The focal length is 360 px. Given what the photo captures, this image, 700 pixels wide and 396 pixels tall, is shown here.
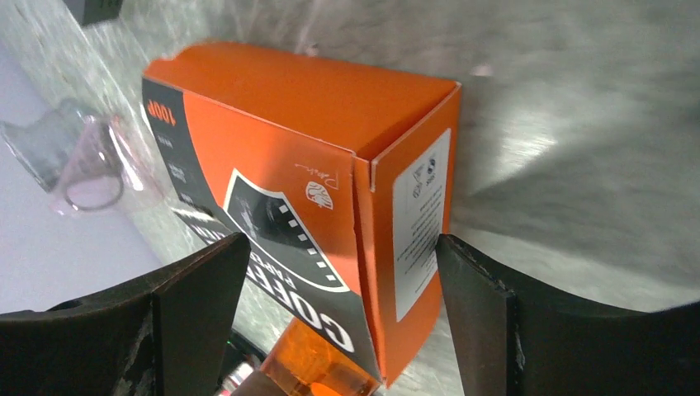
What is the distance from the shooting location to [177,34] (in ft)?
0.733

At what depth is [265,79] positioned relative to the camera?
0.139 metres

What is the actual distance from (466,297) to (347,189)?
0.159 ft

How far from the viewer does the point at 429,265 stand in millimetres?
149

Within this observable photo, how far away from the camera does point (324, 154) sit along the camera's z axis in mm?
100

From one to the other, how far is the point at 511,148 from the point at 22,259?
90.2 cm

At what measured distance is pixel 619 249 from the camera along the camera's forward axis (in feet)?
0.388

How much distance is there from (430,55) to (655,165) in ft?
0.245

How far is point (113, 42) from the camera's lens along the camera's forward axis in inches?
11.68

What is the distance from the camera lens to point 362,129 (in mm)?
102

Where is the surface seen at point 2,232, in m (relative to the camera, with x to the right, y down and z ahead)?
(-0.656, 0.067, 0.659)

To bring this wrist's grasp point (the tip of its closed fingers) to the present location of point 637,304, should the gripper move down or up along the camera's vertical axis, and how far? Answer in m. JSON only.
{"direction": "down", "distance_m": 0.019}

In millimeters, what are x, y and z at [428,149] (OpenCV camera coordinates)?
(23, -15, 113)

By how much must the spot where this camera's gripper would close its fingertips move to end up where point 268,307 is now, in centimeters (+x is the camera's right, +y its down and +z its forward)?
(-10.1, 11.6, 28.5)

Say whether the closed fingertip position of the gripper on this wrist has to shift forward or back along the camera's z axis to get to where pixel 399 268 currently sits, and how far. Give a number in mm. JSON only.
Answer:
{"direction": "back", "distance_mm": 22}

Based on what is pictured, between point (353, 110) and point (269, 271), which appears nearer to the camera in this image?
point (353, 110)

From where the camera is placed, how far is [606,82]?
96 mm

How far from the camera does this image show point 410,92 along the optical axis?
118 millimetres

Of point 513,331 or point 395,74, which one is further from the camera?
point 395,74

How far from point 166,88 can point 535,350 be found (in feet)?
0.518

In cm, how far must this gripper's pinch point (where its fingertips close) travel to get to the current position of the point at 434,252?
3.9

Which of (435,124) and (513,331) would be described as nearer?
(513,331)

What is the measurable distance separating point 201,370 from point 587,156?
0.432 ft

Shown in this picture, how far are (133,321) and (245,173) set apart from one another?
0.073 m

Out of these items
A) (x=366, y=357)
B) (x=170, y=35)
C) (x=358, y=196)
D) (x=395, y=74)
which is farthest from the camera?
(x=170, y=35)

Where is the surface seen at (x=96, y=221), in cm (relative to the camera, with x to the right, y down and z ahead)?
(-55.7, 5.4, 76.2)

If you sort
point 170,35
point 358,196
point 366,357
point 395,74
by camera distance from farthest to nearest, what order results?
point 170,35, point 366,357, point 395,74, point 358,196
